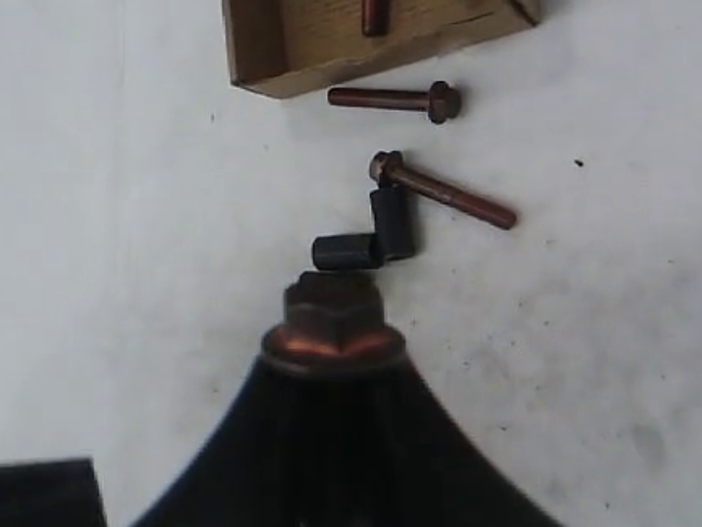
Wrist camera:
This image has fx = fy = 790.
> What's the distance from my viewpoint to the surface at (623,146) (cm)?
Around 33.3 centimetres
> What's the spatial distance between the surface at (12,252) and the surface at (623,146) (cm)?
Around 41.3 centimetres
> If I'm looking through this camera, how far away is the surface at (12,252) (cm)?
Around 55.0 centimetres
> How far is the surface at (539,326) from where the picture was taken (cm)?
Around 35.3 centimetres
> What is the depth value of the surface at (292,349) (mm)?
Around 103 millimetres
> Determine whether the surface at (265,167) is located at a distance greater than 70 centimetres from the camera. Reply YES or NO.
NO
